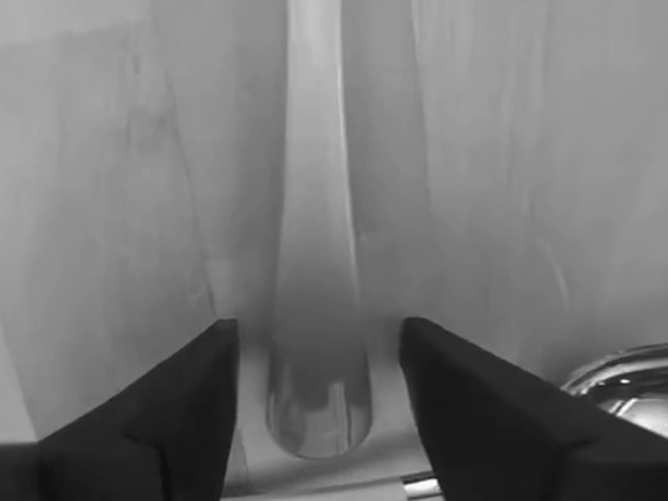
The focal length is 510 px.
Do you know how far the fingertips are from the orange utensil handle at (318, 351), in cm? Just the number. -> 1.8
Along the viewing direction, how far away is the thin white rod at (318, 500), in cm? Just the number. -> 10.4
